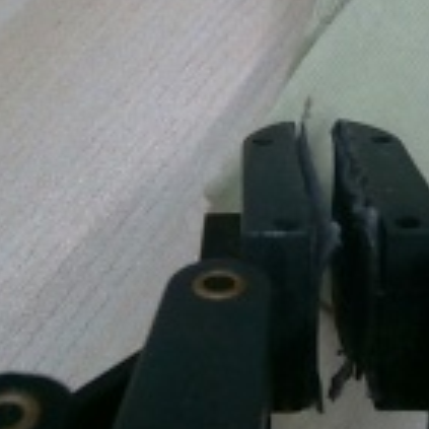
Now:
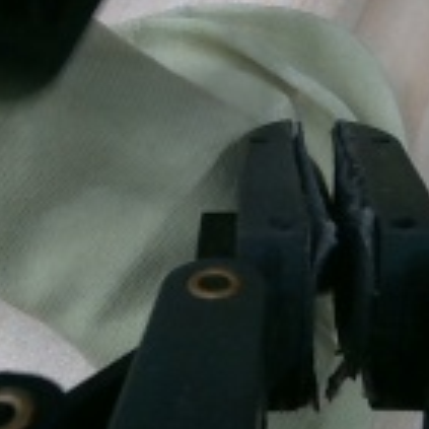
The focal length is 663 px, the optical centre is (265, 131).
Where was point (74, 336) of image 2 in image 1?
out of view
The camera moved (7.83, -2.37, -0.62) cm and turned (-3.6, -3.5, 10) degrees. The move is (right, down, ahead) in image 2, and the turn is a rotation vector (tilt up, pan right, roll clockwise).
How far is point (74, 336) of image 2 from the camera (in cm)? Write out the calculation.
Match in image 1: out of view, so can't triangulate
Depth ≈ 9.9 cm
